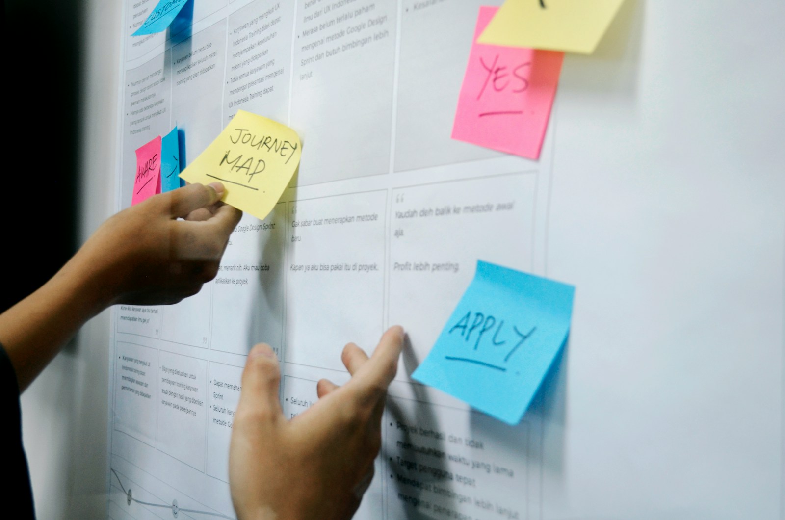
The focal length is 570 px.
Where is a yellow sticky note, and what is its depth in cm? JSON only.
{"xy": [249, 162], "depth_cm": 44.5}
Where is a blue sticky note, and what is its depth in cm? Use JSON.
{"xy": [500, 341], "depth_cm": 30.0}
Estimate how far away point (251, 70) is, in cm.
45.8
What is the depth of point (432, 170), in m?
0.336
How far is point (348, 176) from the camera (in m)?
0.381
